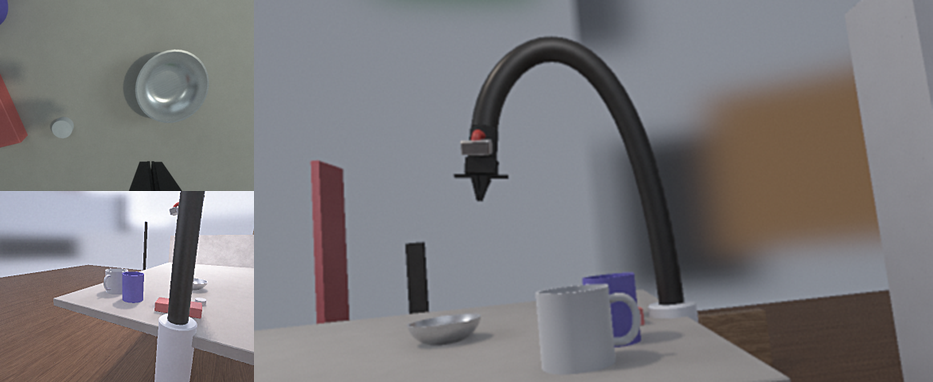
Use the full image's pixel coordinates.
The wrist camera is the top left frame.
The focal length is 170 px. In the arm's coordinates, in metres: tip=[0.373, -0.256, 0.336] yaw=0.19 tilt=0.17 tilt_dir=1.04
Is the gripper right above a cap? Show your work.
Cap: pixel (62, 127)
Going straight down, the gripper lands at: (122, 76)
Offset right in the image: about -0.113 m
Offset up in the image: about -0.088 m
Image right, in the arm's axes = (cos(yaw), sin(yaw)) = (cos(0.19), sin(0.19)) = (0.982, 0.189)
Image up, in the arm's axes = (-sin(yaw), cos(yaw)) = (-0.189, 0.982)
Move = offset right * image right + offset up * image up = -0.113 * (0.982, 0.189) + (-0.088) * (-0.189, 0.982) = (-0.094, -0.108) m
Goal = tip + move = (0.373, -0.256) + (-0.094, -0.108) = (0.279, -0.364) m
Distance to move = sqrt((-0.094)^2 + (-0.108)^2) = 0.143 m
Lined up (within 0.02 m)? 0.143 >= 0.02, so no
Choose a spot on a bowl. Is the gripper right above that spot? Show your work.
Bowl: pixel (172, 86)
Going straight down, the gripper lands at: (122, 76)
Offset right in the image: about 0.093 m
Offset up in the image: about -0.019 m
Image right, in the arm's axes = (cos(yaw), sin(yaw)) = (cos(0.19), sin(0.19)) = (0.982, 0.189)
Image up, in the arm's axes = (-sin(yaw), cos(yaw)) = (-0.189, 0.982)
Move = offset right * image right + offset up * image up = 0.093 * (0.982, 0.189) + (-0.019) * (-0.189, 0.982) = (0.095, -0.001) m
Goal = tip + move = (0.373, -0.256) + (0.095, -0.001) = (0.468, -0.257) m
Distance to move = sqrt(0.095^2 + (-0.001)^2) = 0.095 m
Lined up (within 0.02 m)? 0.095 >= 0.02, so no
